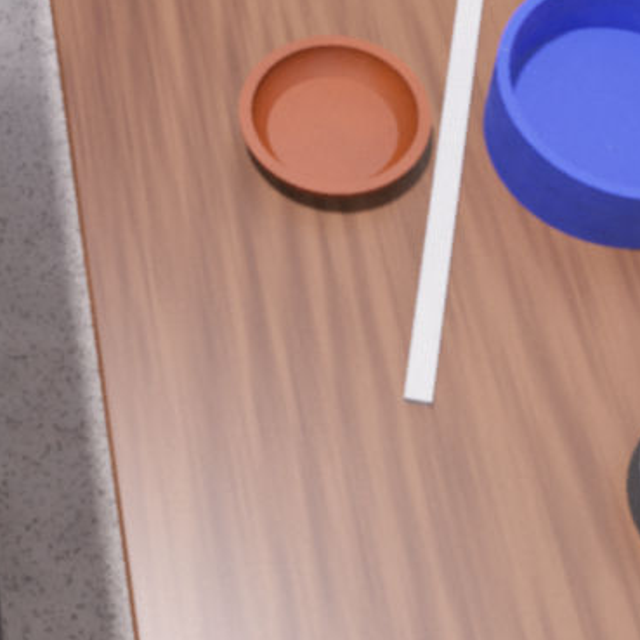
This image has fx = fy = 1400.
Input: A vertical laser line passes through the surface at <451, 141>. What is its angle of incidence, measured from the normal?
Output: 0°
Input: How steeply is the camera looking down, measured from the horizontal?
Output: 63°
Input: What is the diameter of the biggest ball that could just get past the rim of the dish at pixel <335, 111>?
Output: 64 mm
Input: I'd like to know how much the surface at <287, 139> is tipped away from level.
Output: 0°
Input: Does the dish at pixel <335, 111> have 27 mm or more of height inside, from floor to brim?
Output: no
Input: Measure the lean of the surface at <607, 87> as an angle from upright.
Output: 90°
